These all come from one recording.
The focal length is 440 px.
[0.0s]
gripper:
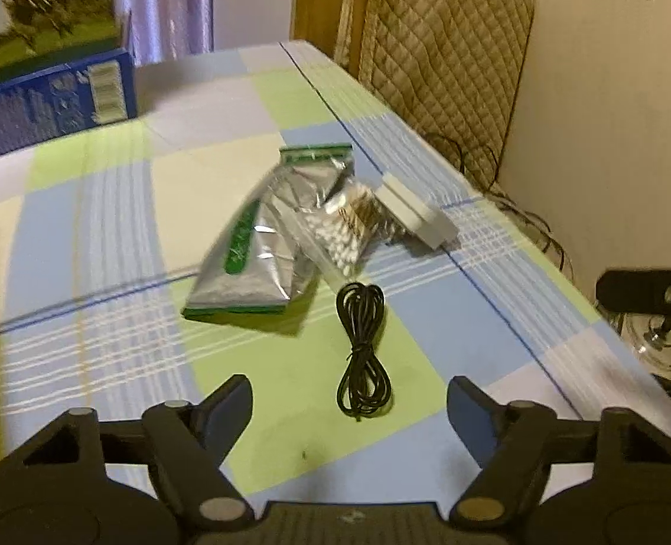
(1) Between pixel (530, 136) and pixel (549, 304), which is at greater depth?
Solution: Pixel (530, 136)
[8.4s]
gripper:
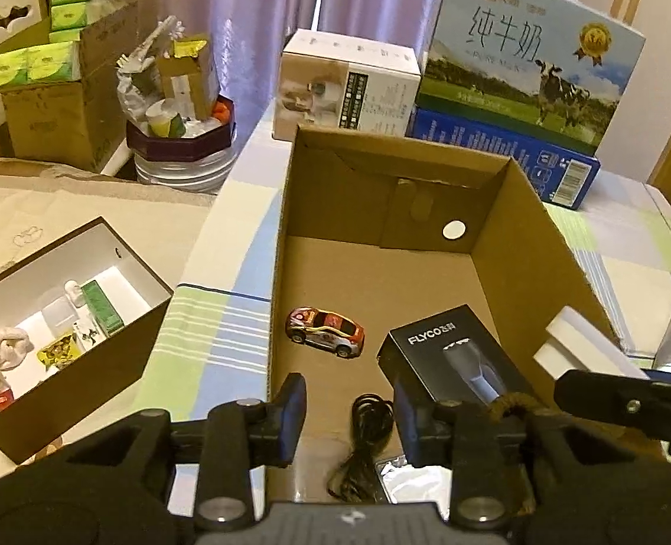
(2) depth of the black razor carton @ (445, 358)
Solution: About 31.6 centimeters
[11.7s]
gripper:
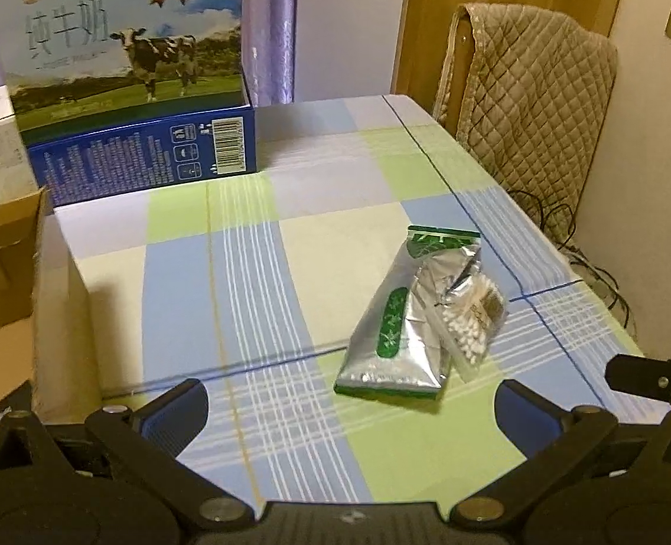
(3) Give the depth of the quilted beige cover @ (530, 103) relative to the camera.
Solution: About 73.8 centimeters
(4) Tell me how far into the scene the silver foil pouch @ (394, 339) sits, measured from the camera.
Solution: About 34.1 centimeters
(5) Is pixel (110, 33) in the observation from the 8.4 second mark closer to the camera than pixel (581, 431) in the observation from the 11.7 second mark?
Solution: No
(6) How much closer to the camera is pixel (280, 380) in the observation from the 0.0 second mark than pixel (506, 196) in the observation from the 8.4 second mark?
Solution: 12.5 centimeters
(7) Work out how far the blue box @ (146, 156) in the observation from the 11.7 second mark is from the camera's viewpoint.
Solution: About 47.3 centimeters
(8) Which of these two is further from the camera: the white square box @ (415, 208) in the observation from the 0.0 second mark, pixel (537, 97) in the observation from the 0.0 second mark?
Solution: Pixel (537, 97) in the observation from the 0.0 second mark
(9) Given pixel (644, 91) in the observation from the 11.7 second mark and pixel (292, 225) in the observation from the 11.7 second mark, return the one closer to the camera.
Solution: Pixel (292, 225) in the observation from the 11.7 second mark
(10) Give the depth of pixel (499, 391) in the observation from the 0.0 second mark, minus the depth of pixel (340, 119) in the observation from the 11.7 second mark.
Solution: -37.5 centimeters
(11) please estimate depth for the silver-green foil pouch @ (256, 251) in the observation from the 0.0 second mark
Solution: About 30.3 centimeters
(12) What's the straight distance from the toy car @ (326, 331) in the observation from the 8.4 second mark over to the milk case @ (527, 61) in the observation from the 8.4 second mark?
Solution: About 41.5 centimeters
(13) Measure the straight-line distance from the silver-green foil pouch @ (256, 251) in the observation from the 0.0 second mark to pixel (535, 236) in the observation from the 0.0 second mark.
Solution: About 76.6 centimeters
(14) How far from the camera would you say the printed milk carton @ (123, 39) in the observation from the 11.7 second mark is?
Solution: About 36.9 centimeters
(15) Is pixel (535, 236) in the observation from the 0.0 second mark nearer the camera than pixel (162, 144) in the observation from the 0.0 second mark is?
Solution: No
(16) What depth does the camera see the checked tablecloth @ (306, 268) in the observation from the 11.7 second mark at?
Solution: About 43.1 centimeters
